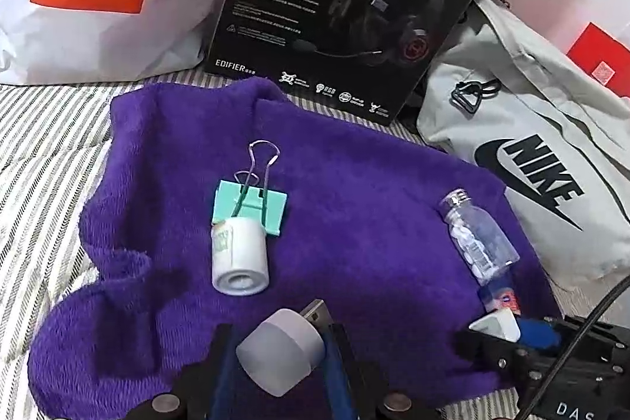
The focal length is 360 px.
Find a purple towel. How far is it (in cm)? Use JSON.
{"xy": [365, 244], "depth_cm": 24.6}
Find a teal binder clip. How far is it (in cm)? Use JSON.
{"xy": [237, 198], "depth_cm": 20.9}
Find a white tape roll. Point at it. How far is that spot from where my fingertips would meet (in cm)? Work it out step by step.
Where the fingertips would meet: pixel (279, 335), depth ≈ 13.1 cm
White tape roll: pixel (241, 265), depth ≈ 17.2 cm
Forward = object depth - fingertip depth = 17.2 - 13.1 = 4.1 cm
Right of the fingertips ≈ -1.8 cm
Down from the fingertips ≈ -2.4 cm
Total distance = √(forward² + right² + down²) = √(4.1² + (-1.8)² + (-2.4)²) = 5.1 cm
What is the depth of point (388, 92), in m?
0.342
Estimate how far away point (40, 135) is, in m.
0.214
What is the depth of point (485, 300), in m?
0.249
